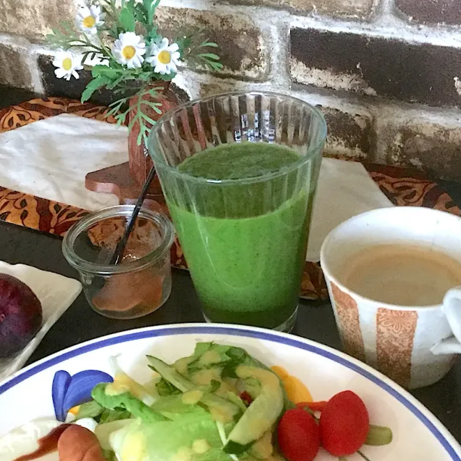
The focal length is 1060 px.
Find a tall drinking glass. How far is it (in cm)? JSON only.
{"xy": [243, 199], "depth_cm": 58.2}
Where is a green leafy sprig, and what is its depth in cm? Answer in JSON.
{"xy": [118, 74], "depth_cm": 66.0}
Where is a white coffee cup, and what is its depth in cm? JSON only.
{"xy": [418, 326], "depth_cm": 54.3}
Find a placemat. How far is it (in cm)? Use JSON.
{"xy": [59, 215], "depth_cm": 74.4}
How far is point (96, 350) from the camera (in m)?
0.597
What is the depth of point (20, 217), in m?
0.745
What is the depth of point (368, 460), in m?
0.542
